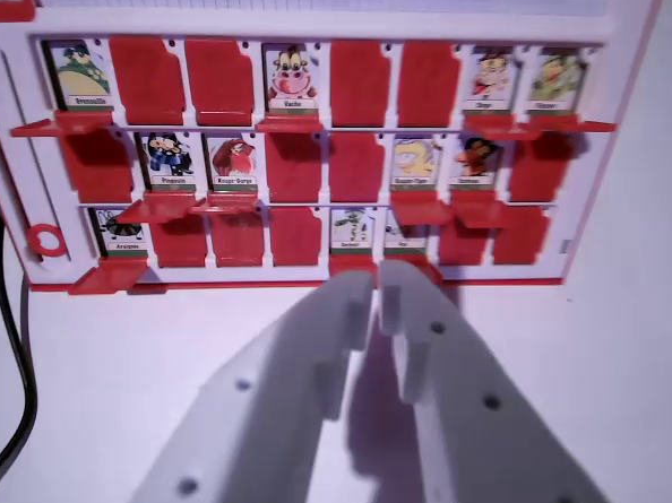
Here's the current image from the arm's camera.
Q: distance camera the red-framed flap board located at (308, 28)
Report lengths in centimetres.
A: 16.8 cm
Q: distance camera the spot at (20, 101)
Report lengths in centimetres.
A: 17.6 cm
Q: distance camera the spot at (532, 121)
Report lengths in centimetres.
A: 18.8 cm
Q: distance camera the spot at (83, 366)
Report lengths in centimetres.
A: 22.3 cm
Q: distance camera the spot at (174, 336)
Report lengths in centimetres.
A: 23.0 cm
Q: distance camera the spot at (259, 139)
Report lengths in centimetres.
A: 19.3 cm
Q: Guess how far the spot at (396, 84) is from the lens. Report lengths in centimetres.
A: 18.2 cm
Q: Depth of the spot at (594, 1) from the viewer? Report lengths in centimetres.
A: 16.9 cm
